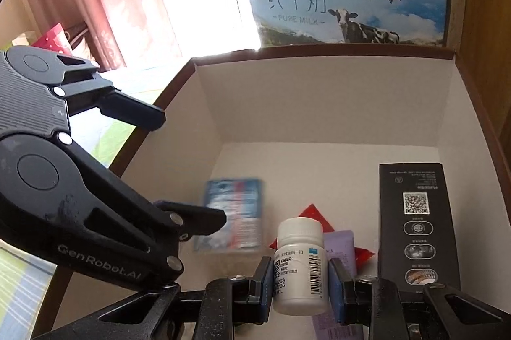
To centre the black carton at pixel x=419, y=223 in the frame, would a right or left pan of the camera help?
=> right
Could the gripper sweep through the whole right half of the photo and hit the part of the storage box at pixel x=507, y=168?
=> yes
